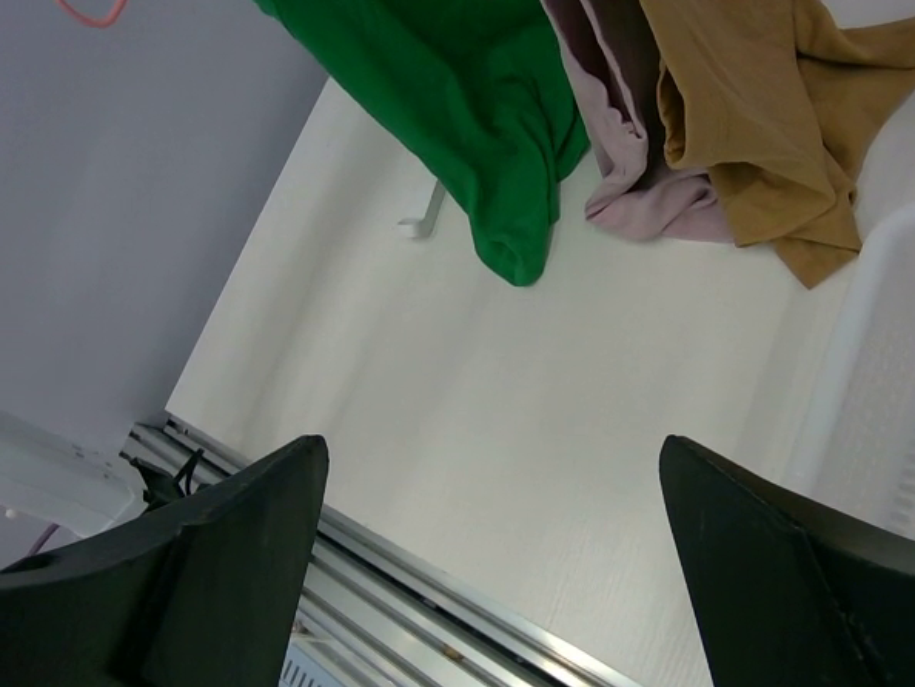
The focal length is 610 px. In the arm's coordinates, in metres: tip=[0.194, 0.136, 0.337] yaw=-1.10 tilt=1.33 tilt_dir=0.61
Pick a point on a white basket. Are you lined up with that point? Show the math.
White basket: at (891, 444)
Spot straight below the gripper: (737, 566)
Gap right in the image ~ 0.106 m
Gap up in the image ~ 0.065 m
Image right, in the arm's axes = (cos(yaw), sin(yaw)) = (cos(-1.10), sin(-1.10)) = (0.454, -0.891)
Image up, in the arm's axes = (-sin(yaw), cos(yaw)) = (0.891, 0.454)
Move = gap right * image right + gap up * image up = 0.106 * (0.454, -0.891) + 0.065 * (0.891, 0.454) = (0.106, -0.065) m
Target = tip + move = (0.194, 0.136) + (0.106, -0.065) = (0.300, 0.071) m
Distance to move = sqrt(0.106**2 + (-0.065)**2) = 0.124 m
Lined up (within 0.02 m)? 0.124 >= 0.02, so no
